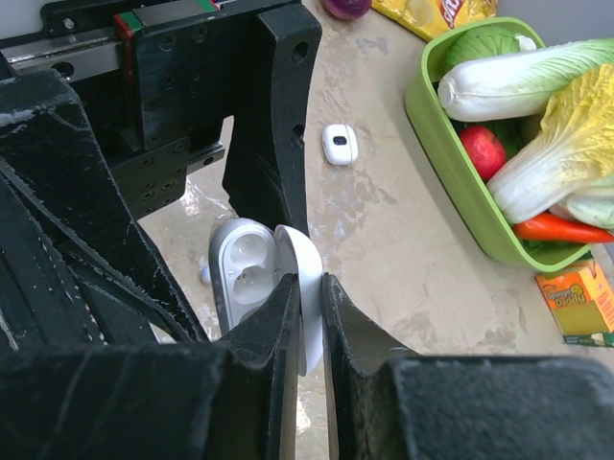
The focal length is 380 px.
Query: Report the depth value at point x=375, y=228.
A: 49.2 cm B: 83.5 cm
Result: A
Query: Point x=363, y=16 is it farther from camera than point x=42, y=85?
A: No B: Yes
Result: B
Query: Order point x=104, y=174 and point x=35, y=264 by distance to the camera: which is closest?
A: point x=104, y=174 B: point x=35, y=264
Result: A
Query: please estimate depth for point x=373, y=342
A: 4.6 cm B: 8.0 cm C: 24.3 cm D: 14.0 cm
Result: B
